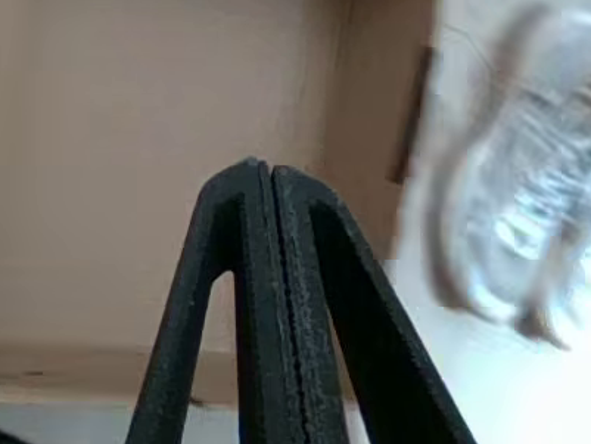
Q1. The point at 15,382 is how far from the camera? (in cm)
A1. 61.4 cm

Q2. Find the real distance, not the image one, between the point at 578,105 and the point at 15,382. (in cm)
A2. 59.4 cm

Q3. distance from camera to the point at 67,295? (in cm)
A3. 73.0 cm

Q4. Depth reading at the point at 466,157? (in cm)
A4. 89.3 cm

